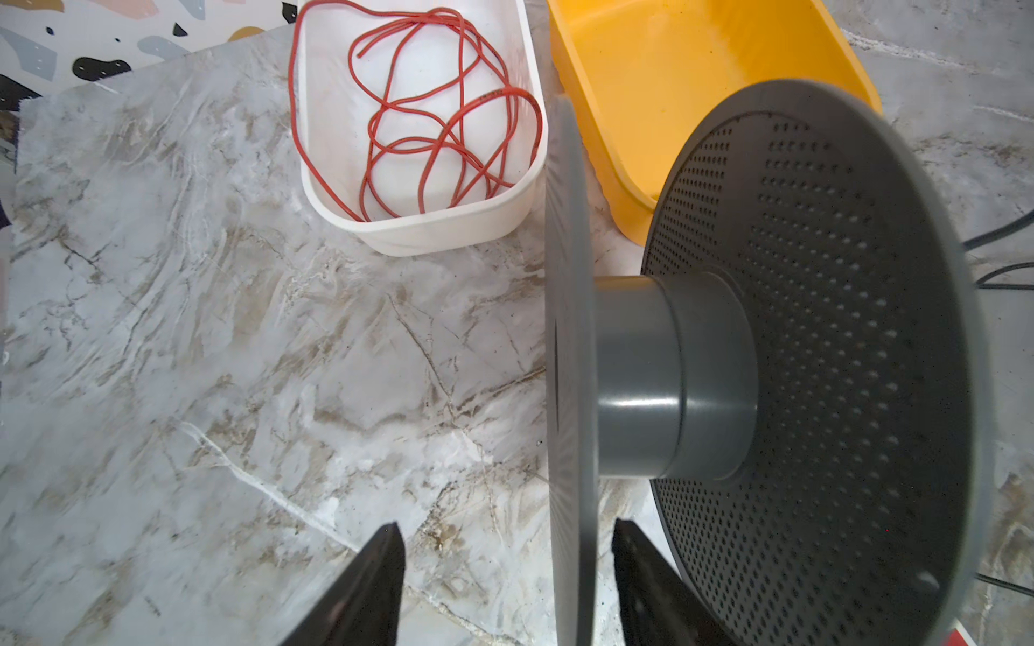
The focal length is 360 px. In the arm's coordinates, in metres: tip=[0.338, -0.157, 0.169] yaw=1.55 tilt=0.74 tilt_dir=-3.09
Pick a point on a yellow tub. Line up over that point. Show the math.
Yellow tub: at (651, 61)
Where the gripper would land: (523, 488)
Offset right in the picture ~ 0.114 m
Offset up in the picture ~ 0.317 m
Picture right, in the arm's axes = (cos(yaw), sin(yaw)) = (cos(1.55), sin(1.55)) = (0.021, 1.000)
Picture up, in the arm's axes = (-sin(yaw), cos(yaw)) = (-1.000, 0.021)
Move = offset right * picture right + offset up * picture up = 0.114 * (0.021, 1.000) + 0.317 * (-1.000, 0.021) = (-0.315, 0.121) m
New position = tip + move = (0.338, -0.157) + (-0.315, 0.121) = (0.023, -0.036) m
Distance to move = sqrt((-0.315)**2 + 0.121**2) = 0.337 m
Lined up before the move (within 0.02 m)? 0.337 >= 0.02, so no
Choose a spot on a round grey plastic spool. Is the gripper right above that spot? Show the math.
Round grey plastic spool: at (856, 517)
Where the gripper would land: (523, 488)
Offset right in the picture ~ 0.076 m
Offset up in the picture ~ 0.010 m, ignoring height (the point only appears below the landing spot because of the viewpoint)
Picture right, in the arm's axes = (cos(yaw), sin(yaw)) = (cos(1.55), sin(1.55)) = (0.021, 1.000)
Picture up, in the arm's axes = (-sin(yaw), cos(yaw)) = (-1.000, 0.021)
Move = offset right * picture right + offset up * picture up = 0.076 * (0.021, 1.000) + 0.010 * (-1.000, 0.021) = (-0.008, 0.076) m
New position = tip + move = (0.338, -0.157) + (-0.008, 0.076) = (0.330, -0.081) m
Distance to move = sqrt((-0.008)**2 + 0.076**2) = 0.076 m
Lined up (within 0.02 m)? 0.076 >= 0.02, so no
